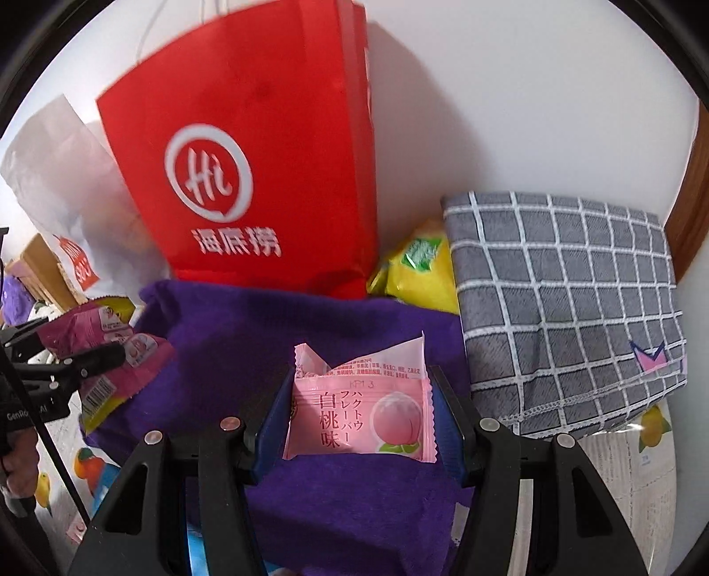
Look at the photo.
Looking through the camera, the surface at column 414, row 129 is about 22 cm away.
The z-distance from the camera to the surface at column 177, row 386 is 22 cm.
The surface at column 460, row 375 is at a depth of 18 cm.
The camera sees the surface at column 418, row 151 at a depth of 24 cm.
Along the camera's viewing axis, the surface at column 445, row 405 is 8 cm out.
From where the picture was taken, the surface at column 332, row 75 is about 11 cm away.
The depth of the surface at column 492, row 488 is 5 cm.
